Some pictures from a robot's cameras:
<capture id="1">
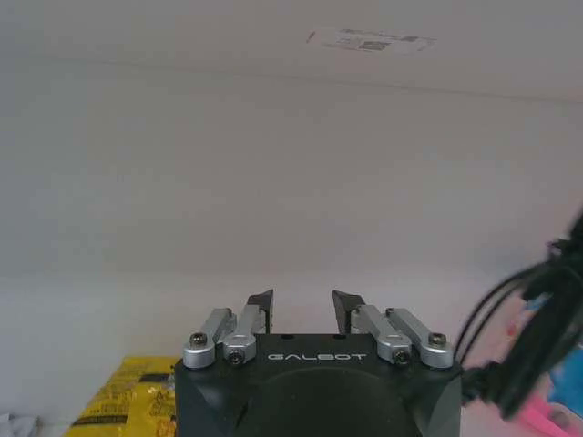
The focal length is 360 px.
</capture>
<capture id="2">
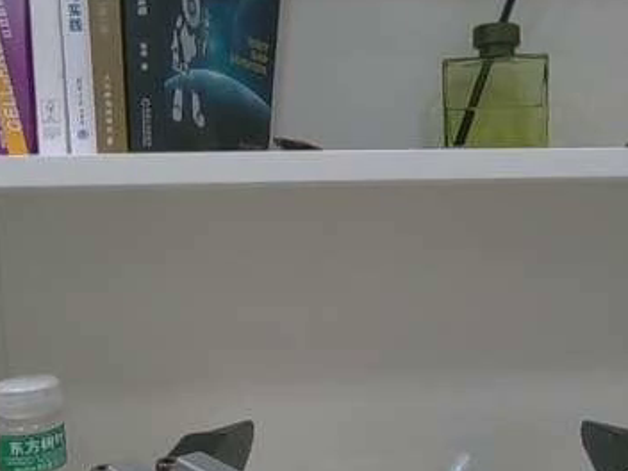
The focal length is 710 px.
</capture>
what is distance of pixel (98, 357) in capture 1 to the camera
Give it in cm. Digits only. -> 40.2
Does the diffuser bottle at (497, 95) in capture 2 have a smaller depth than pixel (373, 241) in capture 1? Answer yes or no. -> no
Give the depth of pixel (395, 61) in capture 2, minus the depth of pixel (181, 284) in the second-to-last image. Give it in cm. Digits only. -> 24.3
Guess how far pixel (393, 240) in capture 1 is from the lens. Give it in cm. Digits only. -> 43.9
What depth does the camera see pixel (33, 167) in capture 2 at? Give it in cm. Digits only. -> 41.8
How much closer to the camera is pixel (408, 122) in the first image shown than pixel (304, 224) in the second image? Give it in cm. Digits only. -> 24.1
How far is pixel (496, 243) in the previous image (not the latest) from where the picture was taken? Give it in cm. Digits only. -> 46.1
